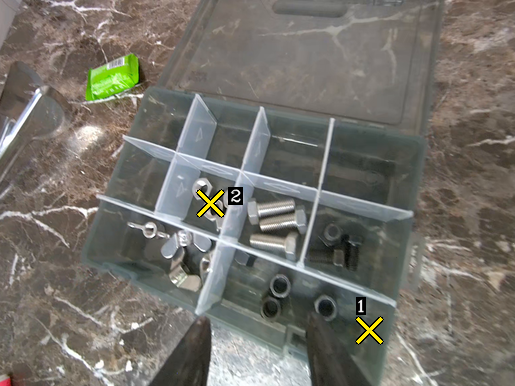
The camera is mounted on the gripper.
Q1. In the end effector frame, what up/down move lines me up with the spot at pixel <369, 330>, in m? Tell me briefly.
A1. 0.103m down relative to the gripper axis.

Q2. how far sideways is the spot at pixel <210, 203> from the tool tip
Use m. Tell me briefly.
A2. Roughly 0.054m left.

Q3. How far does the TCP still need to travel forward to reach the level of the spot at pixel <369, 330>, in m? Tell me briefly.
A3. Close to 0.069m.

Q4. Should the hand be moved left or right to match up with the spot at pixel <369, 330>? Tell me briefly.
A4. The spot at pixel <369, 330>? right.

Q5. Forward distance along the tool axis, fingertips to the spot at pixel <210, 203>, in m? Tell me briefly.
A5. Approx. 0.170m.

